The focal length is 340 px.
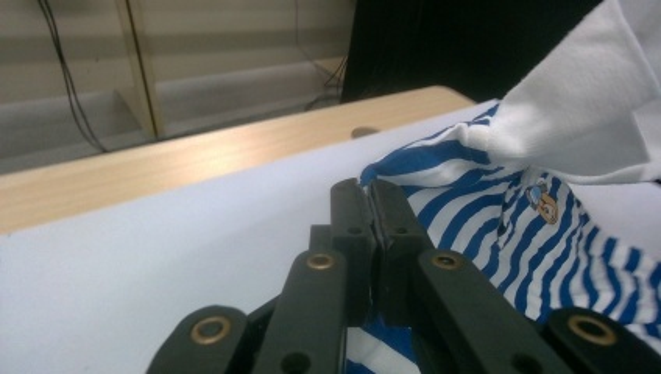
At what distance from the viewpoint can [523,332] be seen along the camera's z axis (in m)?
0.051

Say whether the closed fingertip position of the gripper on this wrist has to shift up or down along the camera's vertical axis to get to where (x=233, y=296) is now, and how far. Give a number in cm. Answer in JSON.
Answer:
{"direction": "down", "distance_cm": 6.4}

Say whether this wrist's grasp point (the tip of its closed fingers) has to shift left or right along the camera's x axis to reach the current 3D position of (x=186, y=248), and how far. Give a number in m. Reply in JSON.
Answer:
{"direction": "left", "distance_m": 0.113}

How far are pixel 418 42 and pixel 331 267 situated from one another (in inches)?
54.59

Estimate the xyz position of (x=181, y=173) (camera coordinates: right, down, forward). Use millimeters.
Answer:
(-146, -13, 330)

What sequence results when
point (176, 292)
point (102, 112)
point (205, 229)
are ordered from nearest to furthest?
1. point (176, 292)
2. point (205, 229)
3. point (102, 112)

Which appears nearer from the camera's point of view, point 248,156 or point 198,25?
point 248,156

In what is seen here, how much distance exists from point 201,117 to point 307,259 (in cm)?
164.1

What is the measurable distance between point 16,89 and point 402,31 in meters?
1.247

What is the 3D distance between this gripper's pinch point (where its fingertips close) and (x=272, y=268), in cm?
14.5

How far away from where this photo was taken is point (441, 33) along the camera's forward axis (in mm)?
1186

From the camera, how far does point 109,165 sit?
12.73 inches

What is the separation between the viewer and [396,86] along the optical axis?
54.86 inches

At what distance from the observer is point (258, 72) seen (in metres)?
1.634

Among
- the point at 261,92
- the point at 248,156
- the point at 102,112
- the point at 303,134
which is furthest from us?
the point at 261,92

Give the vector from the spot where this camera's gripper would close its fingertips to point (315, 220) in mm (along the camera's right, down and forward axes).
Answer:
(-22, 21, 167)

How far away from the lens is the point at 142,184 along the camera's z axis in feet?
1.020

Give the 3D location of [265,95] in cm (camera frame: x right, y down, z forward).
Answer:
(-33.1, -46.1, 171.4)

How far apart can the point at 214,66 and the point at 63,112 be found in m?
0.648

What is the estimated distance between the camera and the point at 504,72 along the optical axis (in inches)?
40.07

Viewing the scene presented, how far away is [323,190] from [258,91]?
4.920 feet

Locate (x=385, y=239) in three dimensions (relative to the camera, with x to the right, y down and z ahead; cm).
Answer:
(1.3, 1.2, 8.0)

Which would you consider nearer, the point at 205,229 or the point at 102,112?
the point at 205,229

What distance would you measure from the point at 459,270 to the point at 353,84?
137.7 cm

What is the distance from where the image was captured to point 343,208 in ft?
0.306

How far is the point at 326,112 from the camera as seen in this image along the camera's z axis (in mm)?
466

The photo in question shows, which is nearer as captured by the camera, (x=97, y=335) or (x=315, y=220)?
(x=97, y=335)
